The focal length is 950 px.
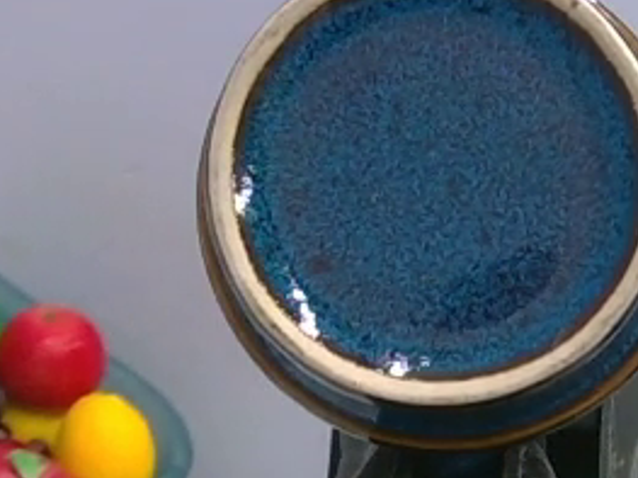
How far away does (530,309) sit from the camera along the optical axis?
0.10 m

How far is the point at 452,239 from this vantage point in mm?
102

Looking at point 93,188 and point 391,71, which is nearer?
point 391,71

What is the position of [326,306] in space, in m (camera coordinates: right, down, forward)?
(0.001, 0.007, 0.102)

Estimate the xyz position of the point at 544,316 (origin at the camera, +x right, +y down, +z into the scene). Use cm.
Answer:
(2.4, 0.8, 9.9)

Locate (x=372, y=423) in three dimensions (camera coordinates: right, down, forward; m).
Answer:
(0.006, 0.021, 0.107)

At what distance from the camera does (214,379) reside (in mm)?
857

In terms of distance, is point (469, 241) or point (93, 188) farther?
point (93, 188)

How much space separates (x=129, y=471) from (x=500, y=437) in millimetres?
620

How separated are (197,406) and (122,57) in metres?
0.30

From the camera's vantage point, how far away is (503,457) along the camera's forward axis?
12.7 centimetres

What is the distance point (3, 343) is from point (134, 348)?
0.15 meters

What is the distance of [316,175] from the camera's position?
0.10 m

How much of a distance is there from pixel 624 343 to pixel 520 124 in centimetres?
2.7

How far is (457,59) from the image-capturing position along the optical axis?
0.343 feet

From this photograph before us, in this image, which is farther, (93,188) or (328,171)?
(93,188)

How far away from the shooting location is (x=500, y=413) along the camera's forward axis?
0.10 metres

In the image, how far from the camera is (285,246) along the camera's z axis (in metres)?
0.10

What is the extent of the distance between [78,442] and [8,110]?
313mm

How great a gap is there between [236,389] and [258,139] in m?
0.76

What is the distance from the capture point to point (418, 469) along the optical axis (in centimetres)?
12.9
